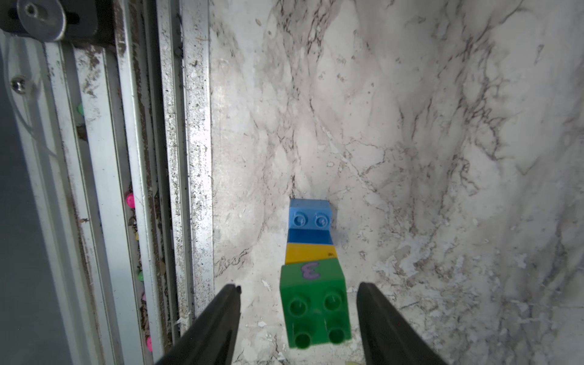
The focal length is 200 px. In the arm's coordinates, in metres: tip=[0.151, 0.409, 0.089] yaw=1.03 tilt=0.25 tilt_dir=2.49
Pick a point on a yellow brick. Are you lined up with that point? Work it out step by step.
Yellow brick: at (301, 252)
Spot straight below the gripper: (294, 296)
Gap right in the image ≈ 0.005 m
Gap up in the image ≈ 0.004 m
Image right, in the arm's axes = (cos(yaw), sin(yaw)) = (cos(1.03), sin(1.03)) = (0.515, 0.857)
Image up, in the arm's axes = (-sin(yaw), cos(yaw)) = (-0.857, 0.515)
Move = gap right * image right + gap up * image up = 0.005 * (0.515, 0.857) + 0.004 * (-0.857, 0.515) = (-0.001, 0.006) m
Target = tip + move = (0.151, 0.409) + (-0.001, 0.006) = (0.150, 0.415) m
Distance to move = sqrt((-0.001)^2 + 0.006^2) = 0.006 m
Lined up (within 0.02 m)? 0.006 < 0.02, so yes
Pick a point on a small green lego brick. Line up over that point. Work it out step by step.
Small green lego brick: at (313, 289)
Spot straight below the gripper: (294, 296)
Gap right in the image ≈ 0.009 m
Gap up in the image ≈ 0.003 m
Image right, in the arm's axes = (cos(yaw), sin(yaw)) = (cos(1.03), sin(1.03)) = (0.515, 0.857)
Image up, in the arm's axes = (-sin(yaw), cos(yaw)) = (-0.857, 0.515)
Move = gap right * image right + gap up * image up = 0.009 * (0.515, 0.857) + 0.003 * (-0.857, 0.515) = (0.002, 0.009) m
Target = tip + move = (0.151, 0.409) + (0.002, 0.009) = (0.153, 0.418) m
Distance to move = sqrt(0.002^2 + 0.009^2) = 0.009 m
Lined up before the move (within 0.02 m)? 0.009 < 0.02, so yes
